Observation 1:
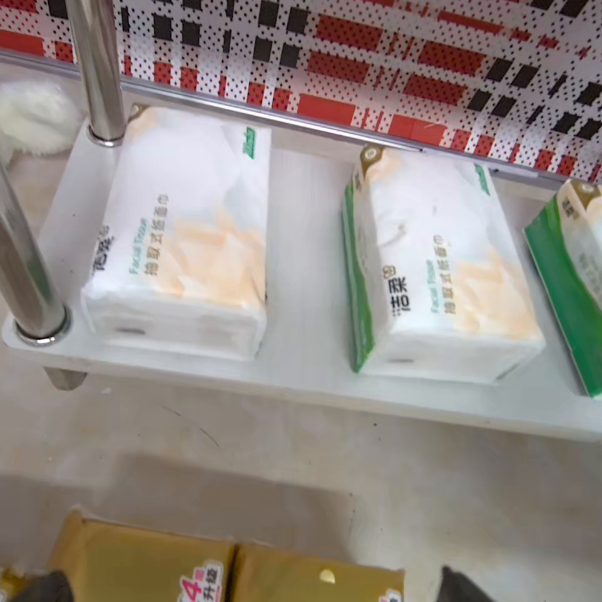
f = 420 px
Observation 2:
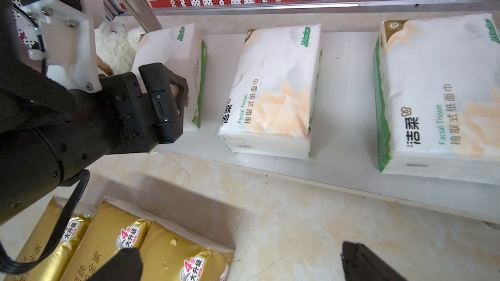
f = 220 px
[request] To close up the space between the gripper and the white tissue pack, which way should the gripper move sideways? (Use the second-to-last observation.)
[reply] Left.
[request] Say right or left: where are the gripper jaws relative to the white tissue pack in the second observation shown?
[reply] Left.
